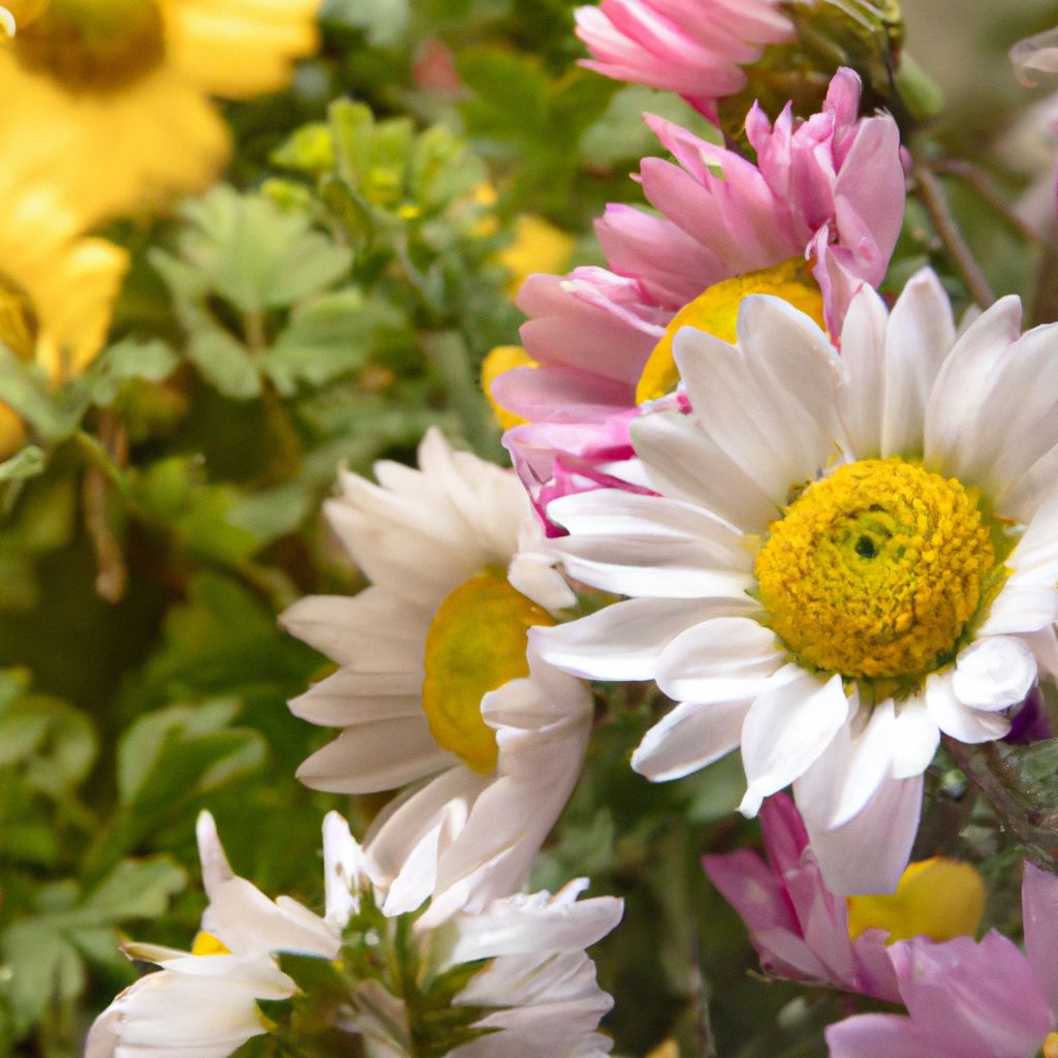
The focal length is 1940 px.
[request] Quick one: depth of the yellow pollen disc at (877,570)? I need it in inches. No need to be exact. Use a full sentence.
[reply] The scene depth at the yellow pollen disc at (877,570) is 6 inches.
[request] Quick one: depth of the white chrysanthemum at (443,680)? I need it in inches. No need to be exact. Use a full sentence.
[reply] The scene depth at the white chrysanthemum at (443,680) is 7 inches.
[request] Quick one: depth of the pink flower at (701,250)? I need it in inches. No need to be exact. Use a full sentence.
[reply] The scene depth at the pink flower at (701,250) is 6 inches.
